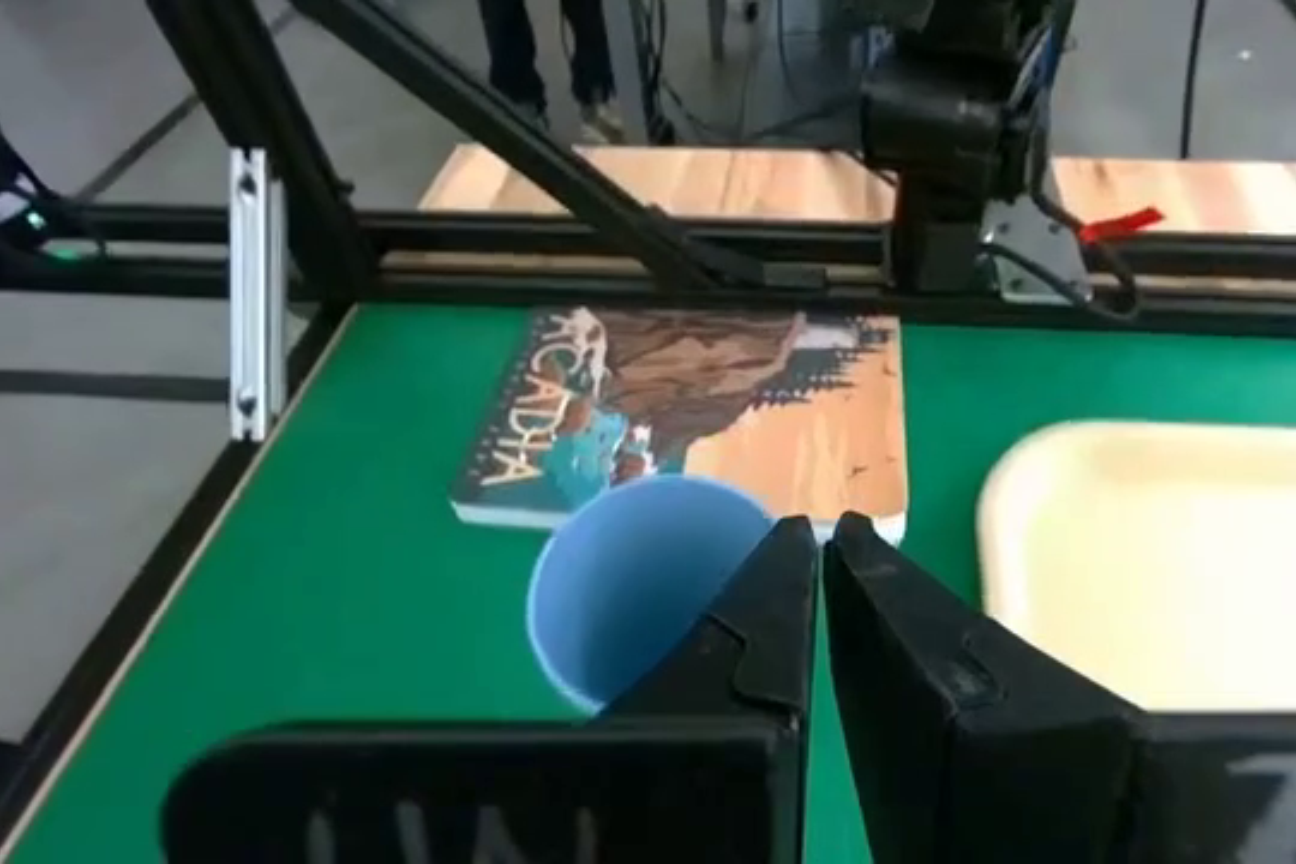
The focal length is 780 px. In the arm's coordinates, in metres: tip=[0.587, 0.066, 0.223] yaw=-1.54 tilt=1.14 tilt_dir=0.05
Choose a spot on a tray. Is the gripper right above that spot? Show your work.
Tray: pixel (1251, 567)
Going straight down, the gripper lands: below the image
Gap right in the image ≈ 0.194 m
Gap up in the image ≈ 0.129 m
Image right, in the arm's axes = (cos(yaw), sin(yaw)) = (cos(-1.54), sin(-1.54)) = (0.031, -1.000)
Image up, in the arm's axes = (-sin(yaw), cos(yaw)) = (1.000, 0.031)
Move = gap right × image right + gap up × image up = 0.194 × (0.031, -1.000) + 0.129 × (1.000, 0.031) = (0.135, -0.190) m
New position = tip + move = (0.587, 0.066) + (0.135, -0.190) = (0.722, -0.124) m
Distance to move = √(0.135² + (-0.190)²) = 0.233 m
Lined up (within 0.02 m)? 0.233 ≥ 0.02, so no
